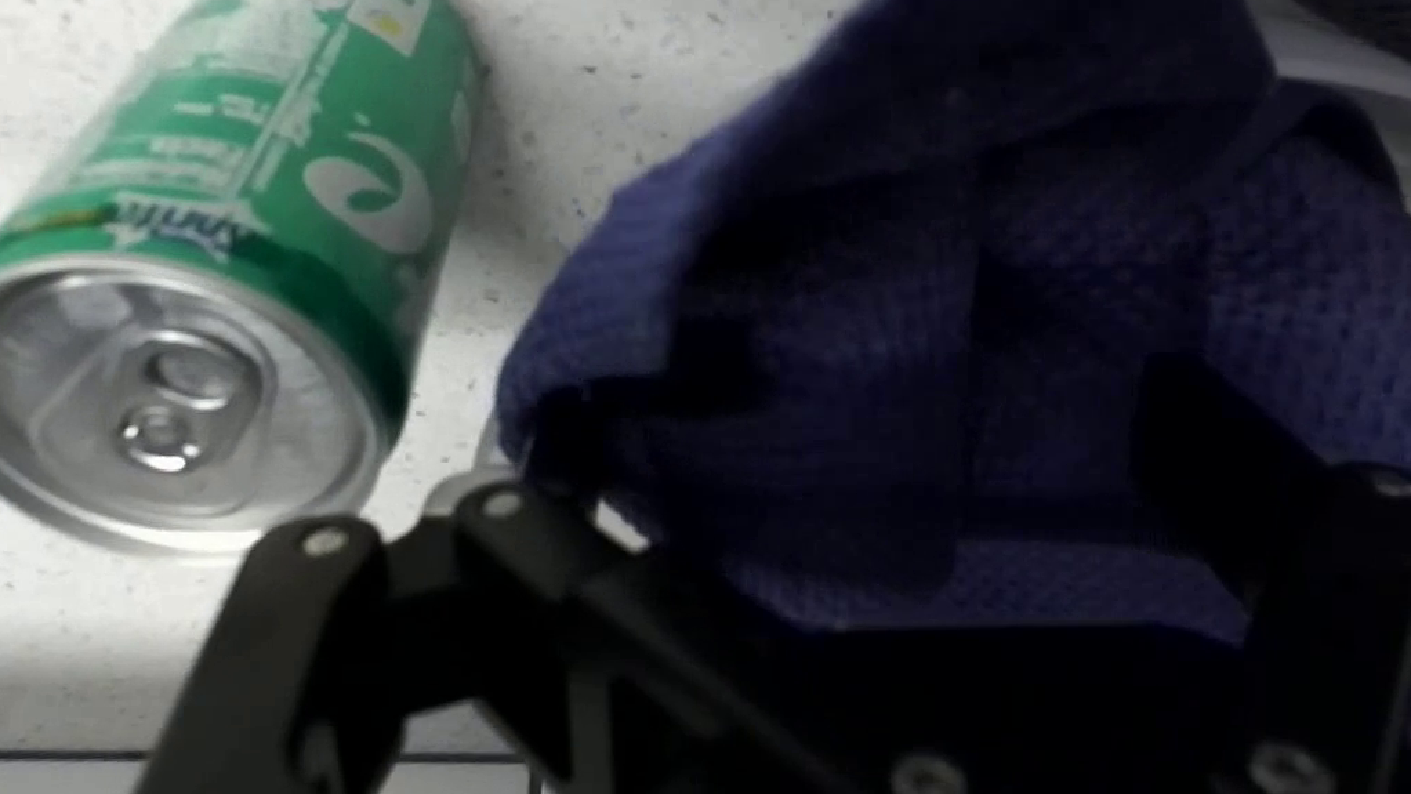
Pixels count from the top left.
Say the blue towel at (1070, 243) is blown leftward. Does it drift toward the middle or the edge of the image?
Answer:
the middle
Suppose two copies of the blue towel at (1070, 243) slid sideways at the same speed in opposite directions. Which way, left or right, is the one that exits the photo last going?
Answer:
left
